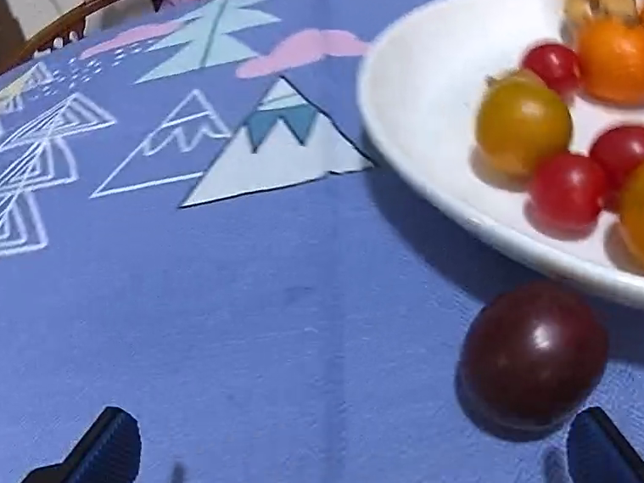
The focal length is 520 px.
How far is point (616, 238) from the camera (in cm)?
16.5
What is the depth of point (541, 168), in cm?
16.6
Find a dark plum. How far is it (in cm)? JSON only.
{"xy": [534, 354], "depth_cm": 11.7}
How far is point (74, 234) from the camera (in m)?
0.23
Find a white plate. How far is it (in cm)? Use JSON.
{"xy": [428, 91], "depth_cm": 22.9}
